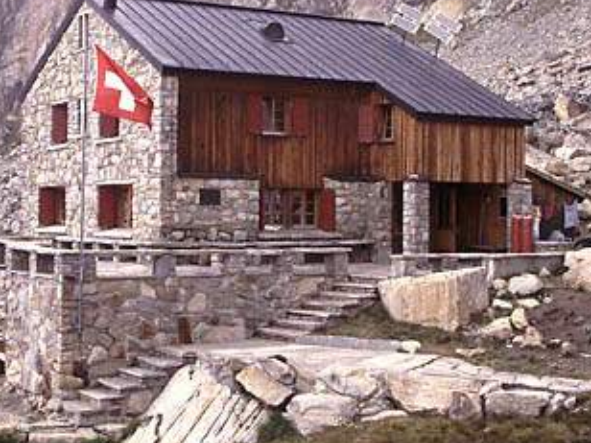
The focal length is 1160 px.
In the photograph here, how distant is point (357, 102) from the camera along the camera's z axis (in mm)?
37147

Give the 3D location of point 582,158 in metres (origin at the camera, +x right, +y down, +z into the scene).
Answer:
(10.85, -2.38, 43.04)

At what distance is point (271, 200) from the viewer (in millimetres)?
36241

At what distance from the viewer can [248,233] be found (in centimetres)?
3512

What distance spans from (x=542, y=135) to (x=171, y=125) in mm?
21937

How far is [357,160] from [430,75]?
4701 mm

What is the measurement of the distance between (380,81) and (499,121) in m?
4.10

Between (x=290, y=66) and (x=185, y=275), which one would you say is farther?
(x=290, y=66)

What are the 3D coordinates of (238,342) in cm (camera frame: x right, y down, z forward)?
(-131, 286, 2812)

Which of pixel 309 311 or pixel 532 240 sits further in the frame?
pixel 532 240

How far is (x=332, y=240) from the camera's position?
36371 millimetres

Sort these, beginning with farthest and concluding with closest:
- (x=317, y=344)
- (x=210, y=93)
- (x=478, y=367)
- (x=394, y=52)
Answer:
(x=394, y=52)
(x=210, y=93)
(x=317, y=344)
(x=478, y=367)

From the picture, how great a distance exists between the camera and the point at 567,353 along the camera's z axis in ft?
76.7

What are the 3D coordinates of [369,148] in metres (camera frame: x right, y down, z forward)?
(2.37, -2.34, 37.13)

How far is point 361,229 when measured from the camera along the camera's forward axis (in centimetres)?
3715

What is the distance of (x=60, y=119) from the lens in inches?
1601

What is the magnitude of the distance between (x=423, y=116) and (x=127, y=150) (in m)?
9.06

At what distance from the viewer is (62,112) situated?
4064 centimetres

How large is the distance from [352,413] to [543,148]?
94.3 ft

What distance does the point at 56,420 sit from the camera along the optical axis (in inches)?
995

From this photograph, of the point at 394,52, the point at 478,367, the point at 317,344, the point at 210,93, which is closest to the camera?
the point at 478,367

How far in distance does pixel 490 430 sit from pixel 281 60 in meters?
19.2

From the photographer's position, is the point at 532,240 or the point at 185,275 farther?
the point at 532,240
